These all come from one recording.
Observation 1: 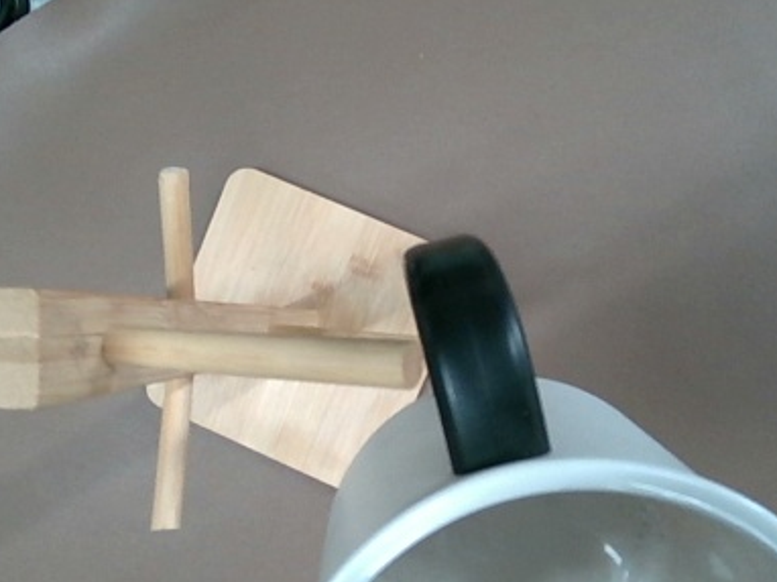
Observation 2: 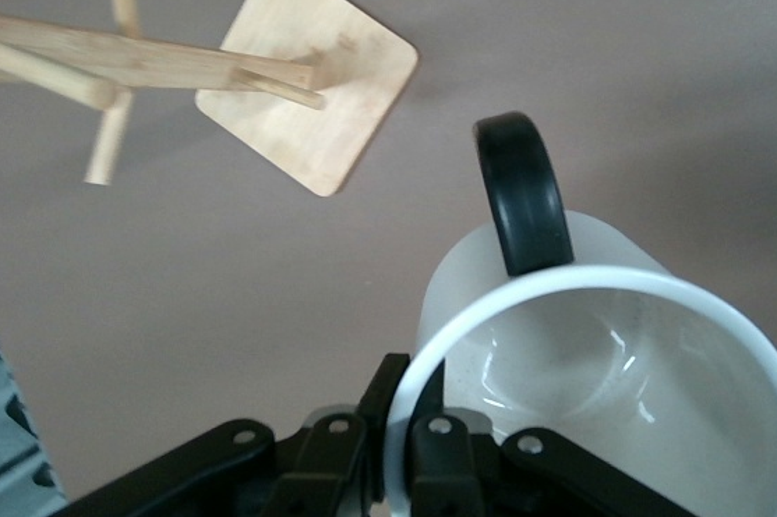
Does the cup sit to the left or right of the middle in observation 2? right
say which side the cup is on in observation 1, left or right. right
